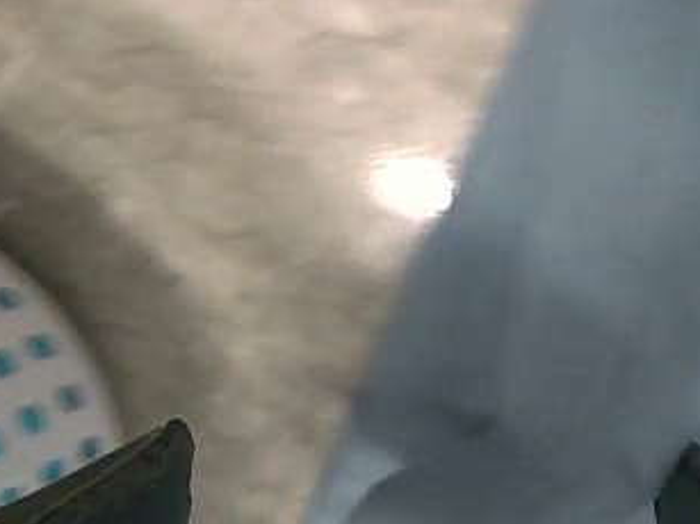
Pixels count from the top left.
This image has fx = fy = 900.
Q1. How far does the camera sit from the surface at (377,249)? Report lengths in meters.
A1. approx. 0.162 meters

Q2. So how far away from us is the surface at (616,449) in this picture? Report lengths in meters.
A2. approx. 0.151 meters

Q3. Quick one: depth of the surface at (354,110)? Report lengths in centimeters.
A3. approx. 15.7 centimeters

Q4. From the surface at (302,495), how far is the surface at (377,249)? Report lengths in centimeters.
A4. approx. 5.8 centimeters

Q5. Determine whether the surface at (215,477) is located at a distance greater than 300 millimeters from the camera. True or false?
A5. false

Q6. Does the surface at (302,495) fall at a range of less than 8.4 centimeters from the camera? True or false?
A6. false

